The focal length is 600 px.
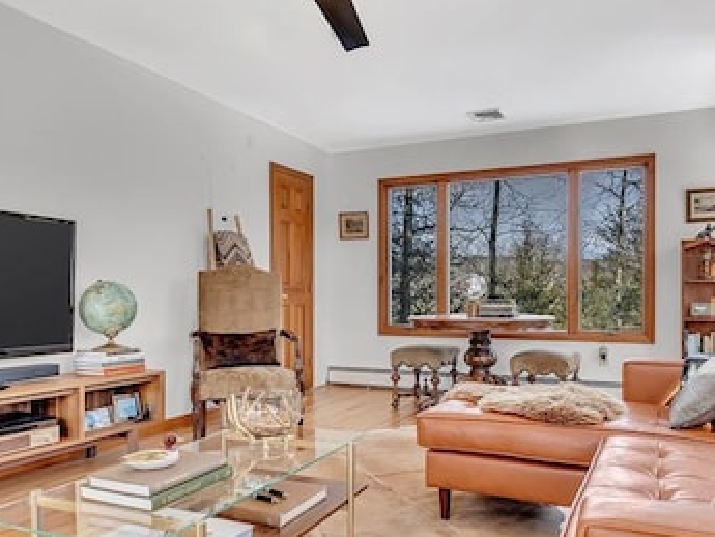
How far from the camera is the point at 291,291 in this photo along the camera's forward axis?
19.3 ft

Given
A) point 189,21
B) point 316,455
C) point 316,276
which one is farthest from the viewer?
point 316,276

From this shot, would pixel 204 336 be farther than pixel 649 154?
No

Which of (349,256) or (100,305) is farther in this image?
(349,256)

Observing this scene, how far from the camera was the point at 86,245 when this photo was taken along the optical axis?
12.5 feet

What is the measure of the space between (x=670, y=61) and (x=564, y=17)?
1.12 m

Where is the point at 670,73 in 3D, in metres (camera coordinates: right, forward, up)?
(2.22, 4.27, 1.37)

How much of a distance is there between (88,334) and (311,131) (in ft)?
9.73

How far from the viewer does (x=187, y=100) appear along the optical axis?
463 centimetres

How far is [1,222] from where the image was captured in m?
3.26

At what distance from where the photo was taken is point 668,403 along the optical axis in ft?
9.32

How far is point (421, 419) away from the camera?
2493mm

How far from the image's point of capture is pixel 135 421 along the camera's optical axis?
3593 millimetres

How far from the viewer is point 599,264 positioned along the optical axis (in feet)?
17.7

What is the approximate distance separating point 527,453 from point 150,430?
275 centimetres

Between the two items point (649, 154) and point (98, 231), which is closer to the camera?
point (98, 231)

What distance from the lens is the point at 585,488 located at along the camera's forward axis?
1.71 m

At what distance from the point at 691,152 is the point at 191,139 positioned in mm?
4075

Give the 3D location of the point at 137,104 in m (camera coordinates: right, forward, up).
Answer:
(-1.47, 4.21, 1.09)

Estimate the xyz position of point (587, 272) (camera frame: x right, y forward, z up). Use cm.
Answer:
(211, 543, -4)

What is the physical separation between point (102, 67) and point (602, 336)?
4435 mm

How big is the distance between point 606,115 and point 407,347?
2681 millimetres

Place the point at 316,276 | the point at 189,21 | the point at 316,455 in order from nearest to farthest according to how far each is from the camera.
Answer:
the point at 316,455 → the point at 189,21 → the point at 316,276
